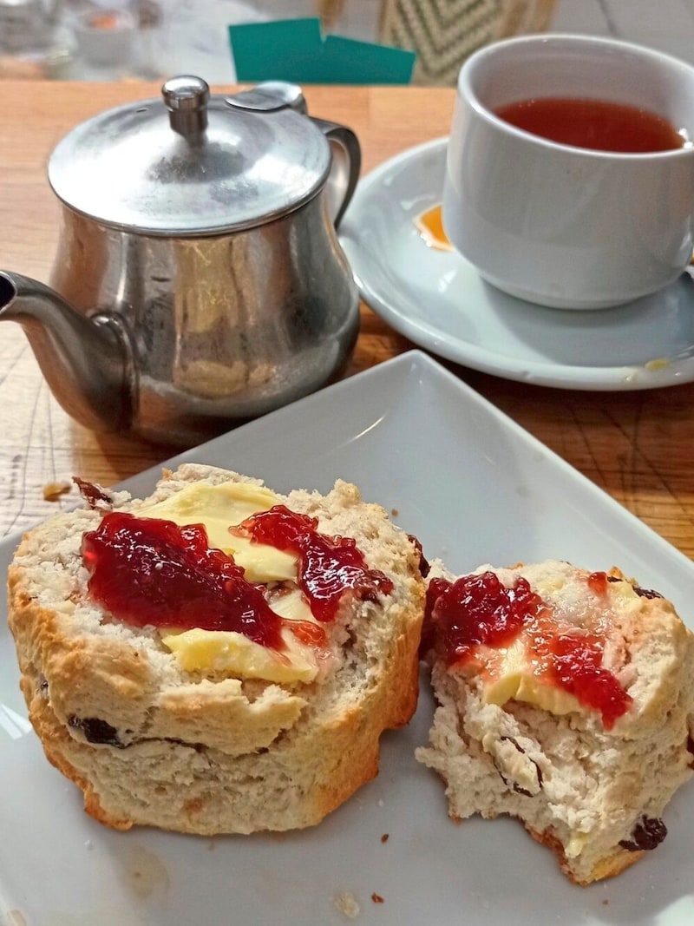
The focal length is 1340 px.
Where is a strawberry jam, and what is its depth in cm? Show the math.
Location: (530, 621)
Edges: (428, 592), (630, 697)
Span in pixels = √((630 - 428)² + (697 - 592)²) = 228 px
True span ≈ 4.9 cm
Distance = focal length × true span / span in pixels = 1340 × 4.9 / 228 = 28.8 cm
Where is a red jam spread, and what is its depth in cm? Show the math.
Location: (215, 581)
Edges: (87, 569), (392, 586)
Span in pixels = √((392 - 87)² + (586 - 569)²) = 305 px
True span ≈ 6.4 cm
Distance = focal length × true span / span in pixels = 1340 × 6.4 / 305 = 28.1 cm
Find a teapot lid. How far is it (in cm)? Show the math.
Location: (193, 160)
Edges: (49, 176), (329, 148)
Span in pixels = √((329 - 49)² + (176 - 148)²) = 281 px
True span ≈ 6.9 cm
Distance = focal length × true span / span in pixels = 1340 × 6.9 / 281 = 32.9 cm
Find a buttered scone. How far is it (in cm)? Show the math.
Location: (218, 648)
Edges: (21, 657), (417, 640)
Span in pixels = √((417 - 21)² + (657 - 640)²) = 396 px
True span ≈ 8.3 cm
Distance = focal length × true span / span in pixels = 1340 × 8.3 / 396 = 28.1 cm
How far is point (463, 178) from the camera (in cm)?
38.2
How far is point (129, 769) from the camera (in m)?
0.276
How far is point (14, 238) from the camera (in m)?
0.439
